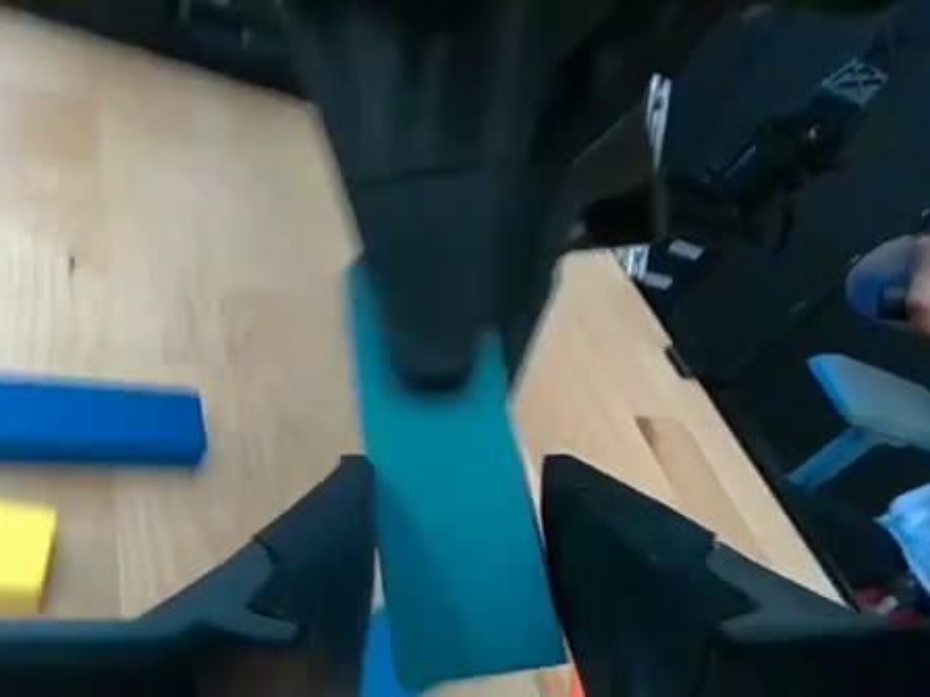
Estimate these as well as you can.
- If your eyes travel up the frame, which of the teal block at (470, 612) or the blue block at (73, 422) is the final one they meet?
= the blue block
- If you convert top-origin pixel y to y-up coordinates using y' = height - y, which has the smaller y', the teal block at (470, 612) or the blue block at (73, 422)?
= the teal block
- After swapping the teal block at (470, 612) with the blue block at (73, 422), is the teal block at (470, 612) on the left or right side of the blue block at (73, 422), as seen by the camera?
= left
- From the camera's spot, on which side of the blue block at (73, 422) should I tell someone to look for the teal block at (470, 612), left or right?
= right
